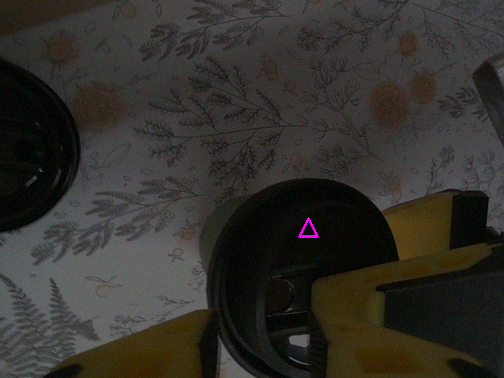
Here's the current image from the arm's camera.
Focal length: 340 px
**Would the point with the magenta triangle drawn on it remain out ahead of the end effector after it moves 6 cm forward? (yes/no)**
no

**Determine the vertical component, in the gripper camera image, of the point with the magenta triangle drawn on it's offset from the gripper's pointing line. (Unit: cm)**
0.6 cm up

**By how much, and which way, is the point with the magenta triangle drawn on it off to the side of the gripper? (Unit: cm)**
1.7 cm right

